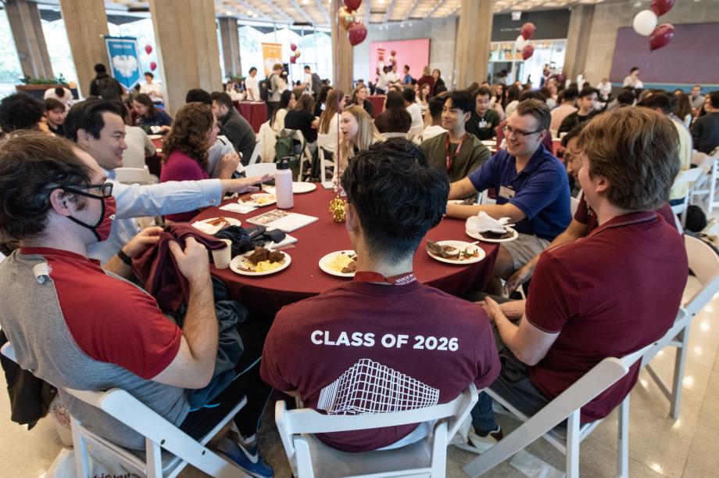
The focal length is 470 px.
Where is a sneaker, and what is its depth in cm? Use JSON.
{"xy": [481, 441], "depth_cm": 181.7}
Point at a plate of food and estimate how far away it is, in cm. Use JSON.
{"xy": [260, 262], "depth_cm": 166.0}
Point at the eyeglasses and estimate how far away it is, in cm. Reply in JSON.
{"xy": [81, 189], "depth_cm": 120.7}
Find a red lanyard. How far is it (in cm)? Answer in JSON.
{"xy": [384, 279], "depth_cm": 105.5}
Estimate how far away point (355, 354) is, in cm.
102.7
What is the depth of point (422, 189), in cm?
104.8
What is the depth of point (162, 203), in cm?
209.4
